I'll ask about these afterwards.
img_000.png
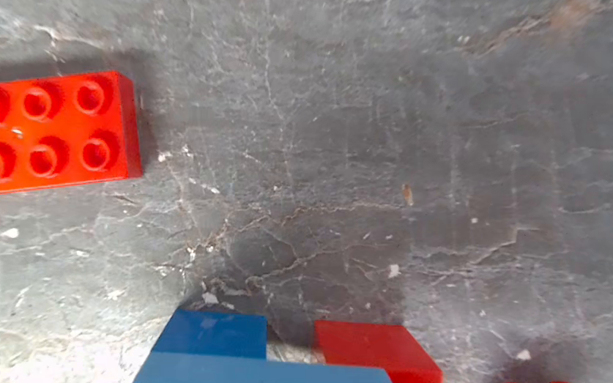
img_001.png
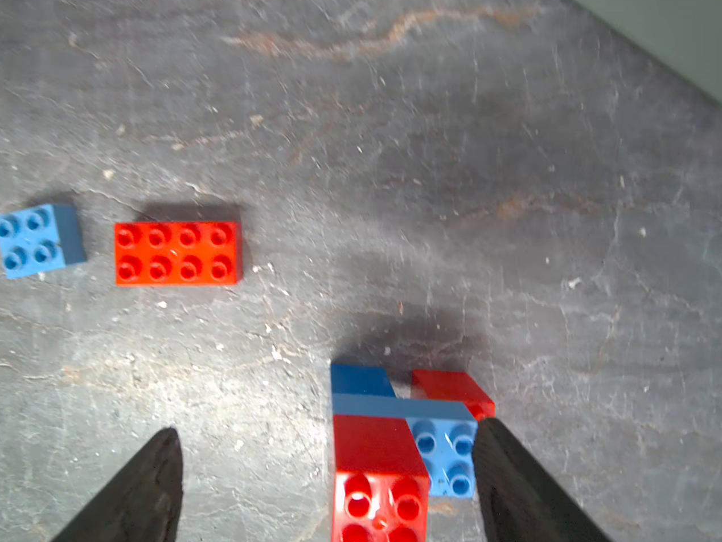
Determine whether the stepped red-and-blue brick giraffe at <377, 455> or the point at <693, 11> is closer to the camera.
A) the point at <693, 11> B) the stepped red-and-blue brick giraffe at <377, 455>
B
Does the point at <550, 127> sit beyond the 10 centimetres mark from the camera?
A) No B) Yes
B
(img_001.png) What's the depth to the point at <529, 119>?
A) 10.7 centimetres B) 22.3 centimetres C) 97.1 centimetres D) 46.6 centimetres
B
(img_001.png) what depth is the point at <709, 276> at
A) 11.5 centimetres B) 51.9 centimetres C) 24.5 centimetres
C
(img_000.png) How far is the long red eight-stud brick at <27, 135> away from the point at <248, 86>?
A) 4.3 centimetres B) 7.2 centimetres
B
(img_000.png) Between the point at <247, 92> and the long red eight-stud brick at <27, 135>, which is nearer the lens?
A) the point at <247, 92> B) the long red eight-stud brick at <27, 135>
B
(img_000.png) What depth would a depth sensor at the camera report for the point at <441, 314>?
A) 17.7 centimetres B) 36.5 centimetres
A
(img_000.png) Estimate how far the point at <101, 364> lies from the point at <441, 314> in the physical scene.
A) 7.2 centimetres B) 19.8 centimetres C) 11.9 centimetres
C
